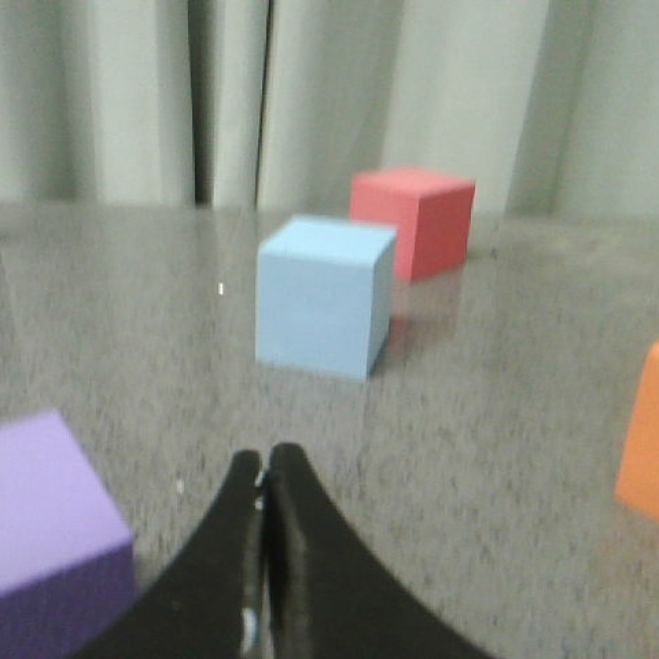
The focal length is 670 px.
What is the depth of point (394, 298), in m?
0.436
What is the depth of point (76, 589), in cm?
14.9
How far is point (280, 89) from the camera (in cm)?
58.4
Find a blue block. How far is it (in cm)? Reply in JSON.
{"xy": [323, 295], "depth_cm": 33.2}
